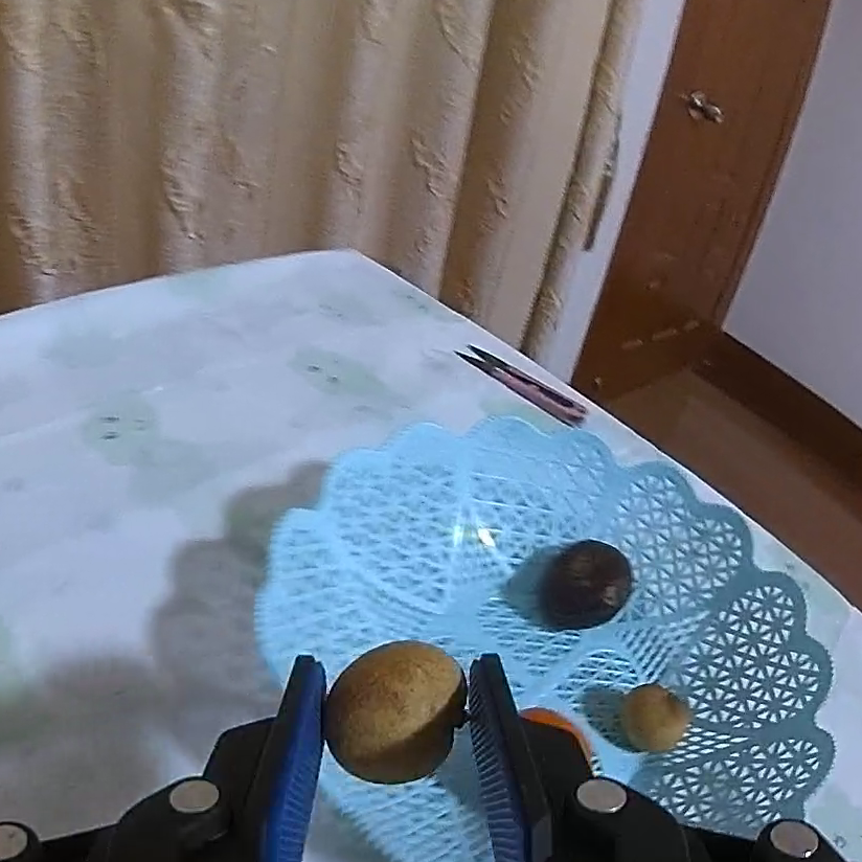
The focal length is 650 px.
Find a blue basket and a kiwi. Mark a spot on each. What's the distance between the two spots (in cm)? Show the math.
Blue basket: at (430, 534), depth ≈ 27.6 cm
Kiwi: at (394, 708), depth ≈ 11.2 cm
Gap in the image plane ≈ 2.9 cm
Depth gap = 27.6 − 11.2 = 16.4 cm
Distance = √(gap in the image plane² + depth gap²) = √(2.9² + 16.4²) = 16.7 cm
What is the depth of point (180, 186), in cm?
54.3
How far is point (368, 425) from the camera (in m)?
0.359
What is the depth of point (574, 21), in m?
0.666
